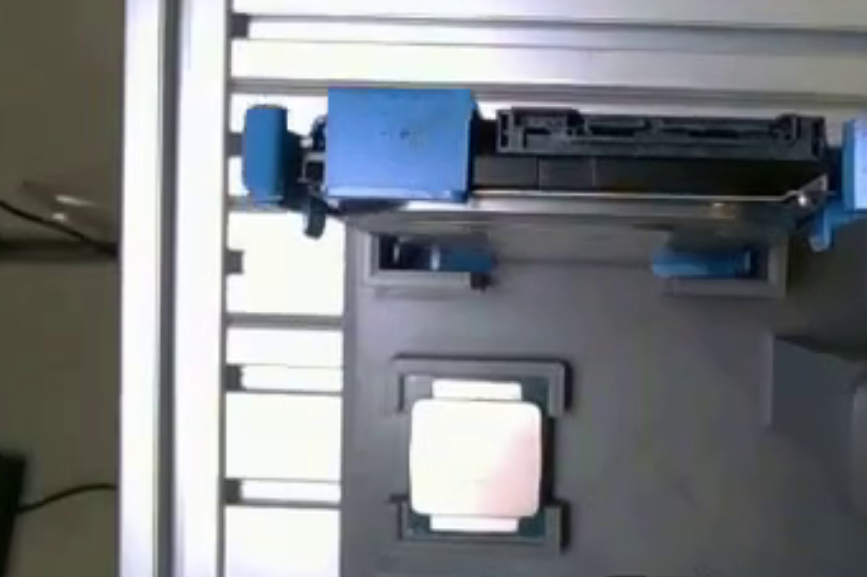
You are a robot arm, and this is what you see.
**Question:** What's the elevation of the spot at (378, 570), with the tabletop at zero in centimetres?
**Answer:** 0.0 cm

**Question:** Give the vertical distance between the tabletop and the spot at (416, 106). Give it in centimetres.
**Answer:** 15.7 cm

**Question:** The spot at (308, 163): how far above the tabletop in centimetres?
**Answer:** 15.3 cm

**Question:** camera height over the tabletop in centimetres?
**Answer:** 33.6 cm

